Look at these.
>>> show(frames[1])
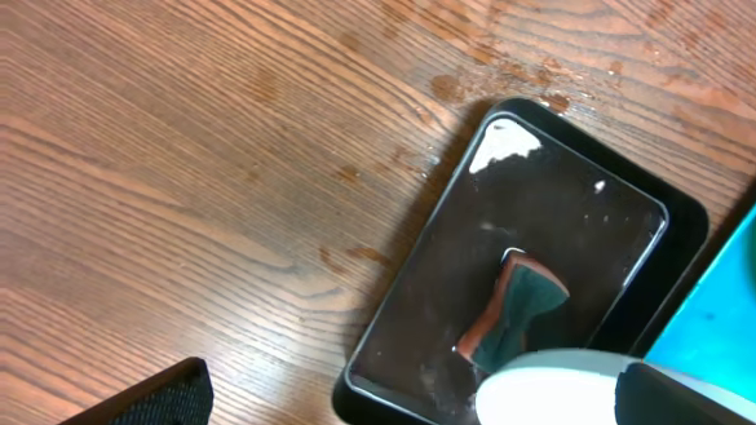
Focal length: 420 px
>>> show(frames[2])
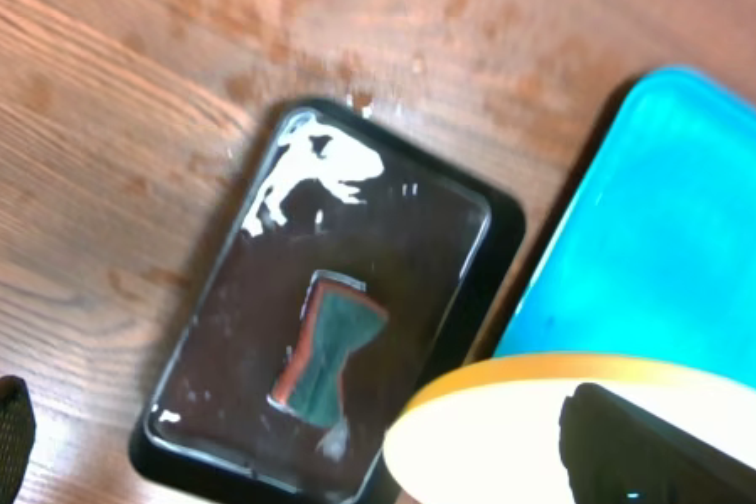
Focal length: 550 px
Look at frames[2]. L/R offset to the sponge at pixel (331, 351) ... 0.024 metres right
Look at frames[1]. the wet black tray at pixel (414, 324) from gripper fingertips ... 0.250 metres
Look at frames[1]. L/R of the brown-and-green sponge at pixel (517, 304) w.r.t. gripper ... right
